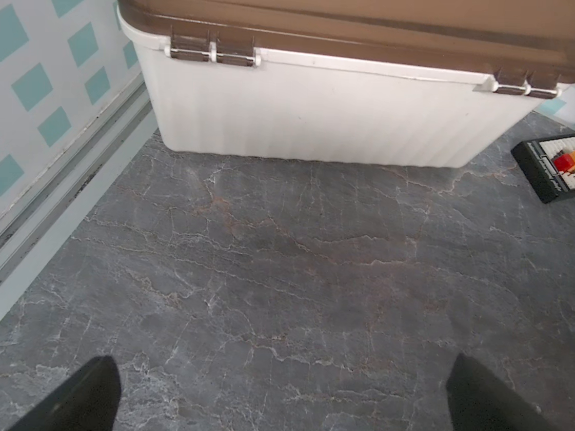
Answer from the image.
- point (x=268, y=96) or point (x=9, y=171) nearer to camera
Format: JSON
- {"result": "point (x=268, y=96)"}
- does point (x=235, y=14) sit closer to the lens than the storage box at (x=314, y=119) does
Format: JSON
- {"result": true}
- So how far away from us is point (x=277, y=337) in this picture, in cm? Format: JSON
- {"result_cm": 26.8}
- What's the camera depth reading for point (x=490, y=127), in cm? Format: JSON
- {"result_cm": 28.9}
